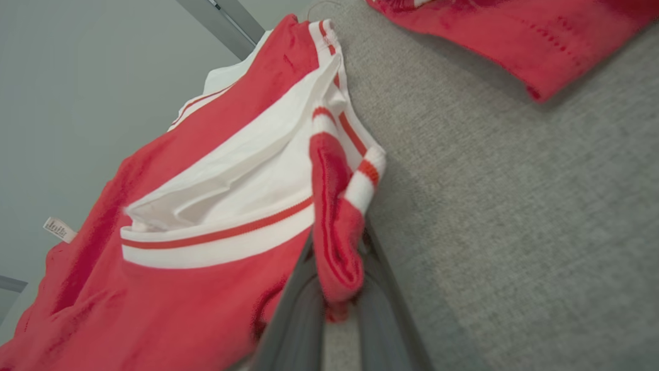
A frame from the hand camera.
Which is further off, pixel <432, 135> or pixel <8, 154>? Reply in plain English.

When pixel <432, 135> and pixel <8, 154> are compared by camera distance, the farther is pixel <8, 154>.

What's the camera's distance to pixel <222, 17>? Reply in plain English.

Pixel <222, 17> has a depth from the camera of 499 mm.

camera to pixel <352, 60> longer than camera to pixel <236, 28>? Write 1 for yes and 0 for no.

0

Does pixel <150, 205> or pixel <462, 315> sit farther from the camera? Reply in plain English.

Between pixel <462, 315> and pixel <150, 205>, the one that lies farther from the camera is pixel <150, 205>.

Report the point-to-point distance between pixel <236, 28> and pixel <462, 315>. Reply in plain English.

From pixel <236, 28> to pixel <462, 315> it is 557 mm.

